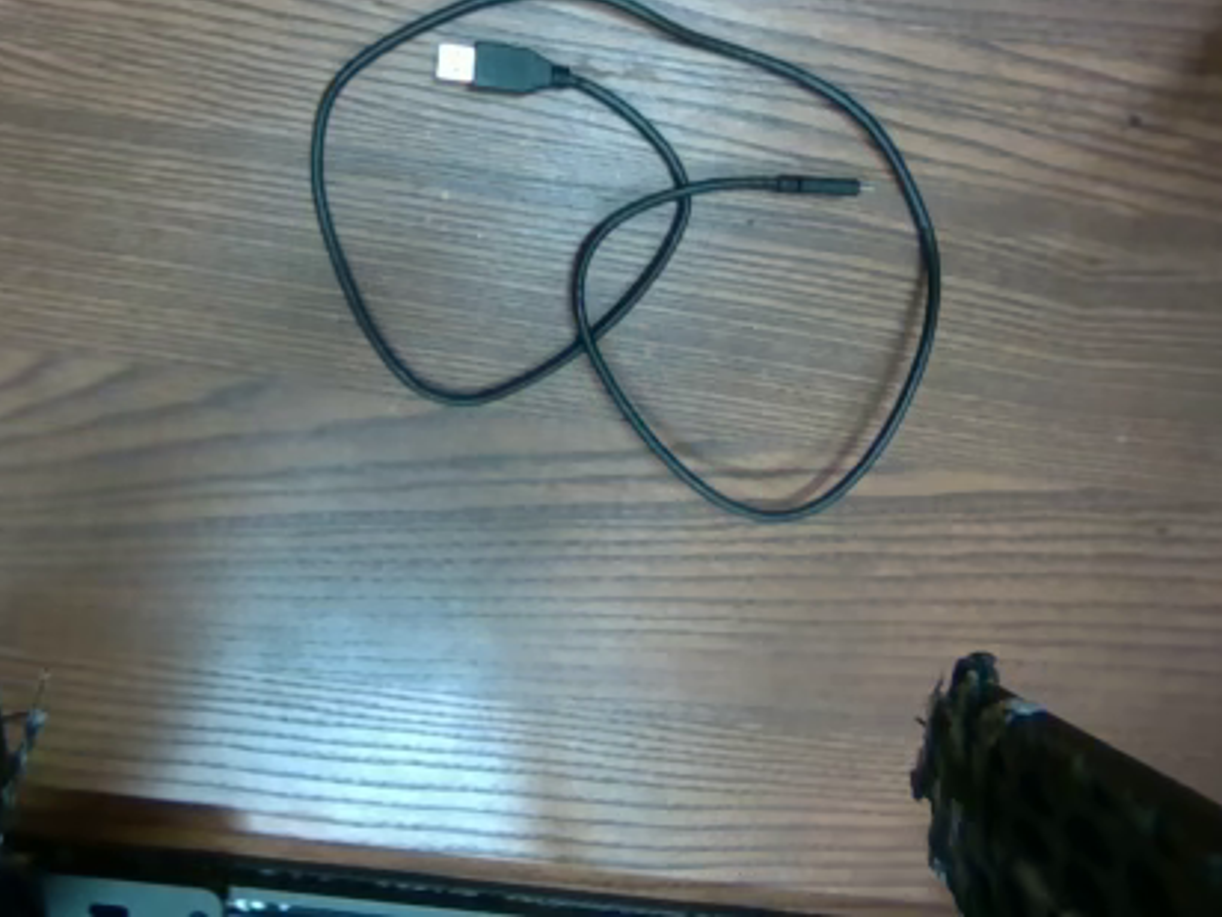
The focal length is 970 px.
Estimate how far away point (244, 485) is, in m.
0.379
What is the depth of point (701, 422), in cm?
37.9
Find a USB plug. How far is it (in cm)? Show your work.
Location: (508, 69)
Endpoints: (437, 60), (566, 76)
Size in pixels = √((566 − 437)² + (76 − 60)²) = 130 px
Real size ≈ 4.7 cm
Distance from the camera = focal length × real size / size in pixels = 970 × 4.7 / 130 = 35.1 cm
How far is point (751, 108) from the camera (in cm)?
35.7
